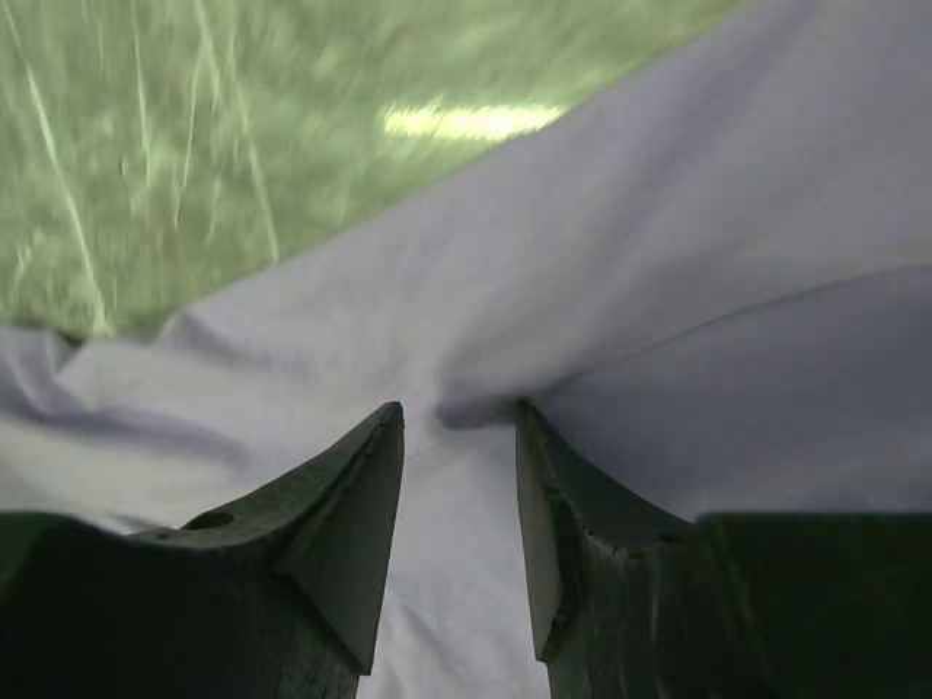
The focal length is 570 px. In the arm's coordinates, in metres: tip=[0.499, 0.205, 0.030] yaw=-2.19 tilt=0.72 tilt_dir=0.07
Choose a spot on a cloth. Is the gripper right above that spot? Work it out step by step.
Cloth: at (688, 265)
Going straight down, the gripper lands at: (476, 403)
Error right in the picture ≈ 0.051 m
Error up in the picture ≈ 0.044 m
Picture right, in the arm's axes = (cos(yaw), sin(yaw)) = (cos(-2.19), sin(-2.19)) = (-0.580, -0.814)
Picture up, in the arm's axes = (-sin(yaw), cos(yaw)) = (0.814, -0.580)
Move = error right × picture right + error up × picture up = 0.051 × (-0.580, -0.814) + 0.044 × (0.814, -0.580) = (0.006, -0.067) m
Goal = tip + move = (0.499, 0.205) + (0.006, -0.067) = (0.505, 0.138) m
Length of the move = √(0.006² + (-0.067)²) = 0.067 m
Lined up (within 0.02 m)? 0.067 ≥ 0.02, so no
